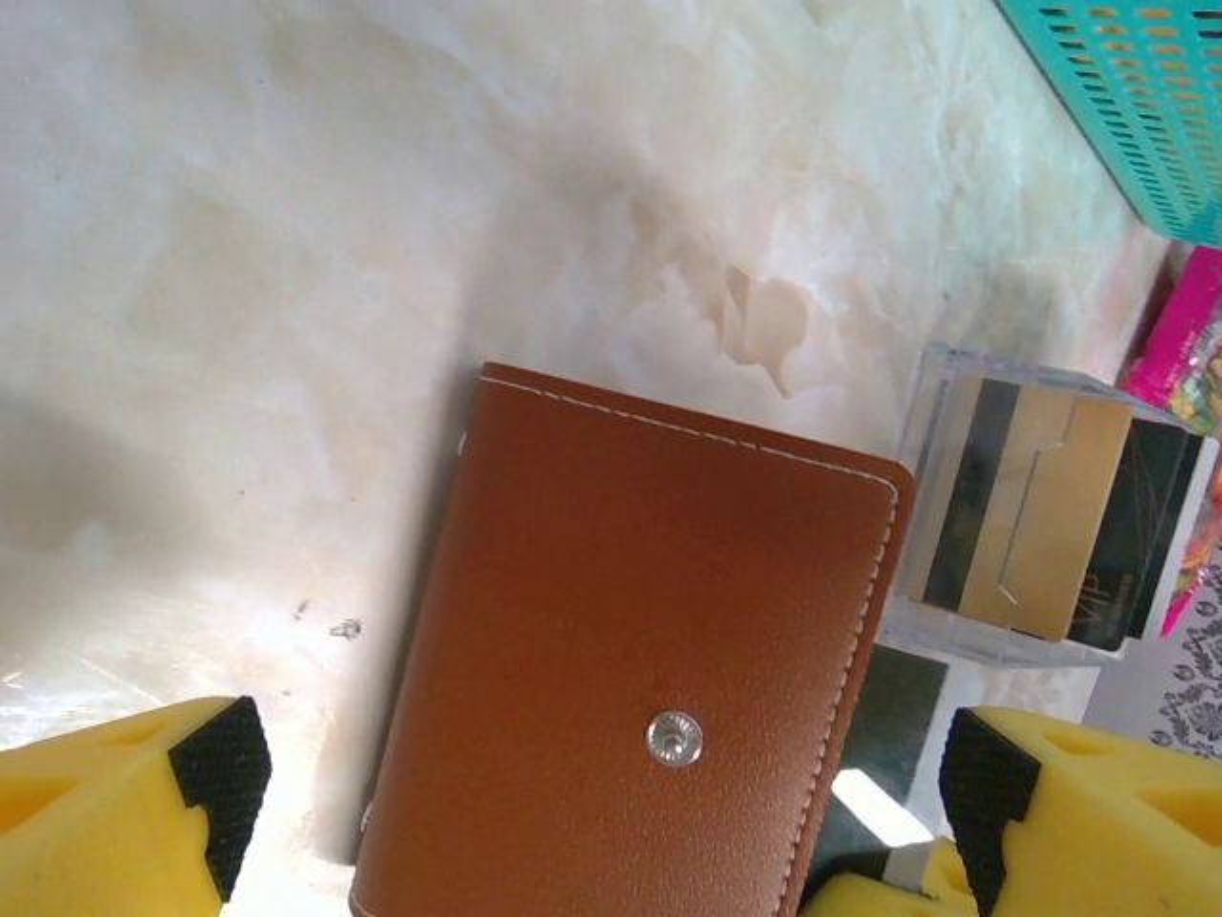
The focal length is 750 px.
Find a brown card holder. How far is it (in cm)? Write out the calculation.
Position in the image: (646, 558)
Opposite edges: (414, 635), (841, 744)
Span in pixels = √((841 - 414)² + (744 - 635)²) = 441 px
Actual span ≈ 7.4 cm
Depth = focal length × actual span / span in pixels = 750 × 7.4 / 441 = 12.6 cm
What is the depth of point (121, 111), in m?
0.10
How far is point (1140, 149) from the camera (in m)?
0.30
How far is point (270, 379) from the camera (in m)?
0.12
